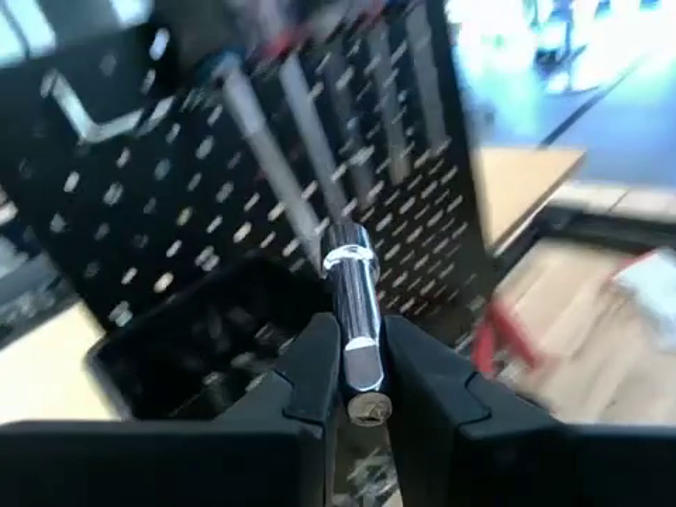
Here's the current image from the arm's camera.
1. How far back from the lens is the spot at (526, 64)? No need to be exact. Reply in plain English.
The picture puts the spot at (526, 64) at a depth of 4292 mm.
2. Camera-to-spot at (361, 200) range? No need to be exact. Reply in plain English.
The spot at (361, 200) lies at roughly 298 mm from the camera.
3. From the camera, how far is the spot at (82, 226)? No need to be exact. Reply in plain English.
The camera depth at the spot at (82, 226) is 199 mm.
4. What's the distance from my viewpoint to the spot at (662, 328)? No need to be exact. Reply in plain English.
From the lens, the spot at (662, 328) is about 502 mm away.
5. Looking at this photo, would you say the spot at (666, 233) is nearer to the camera than the spot at (11, 117)? True or false?
false
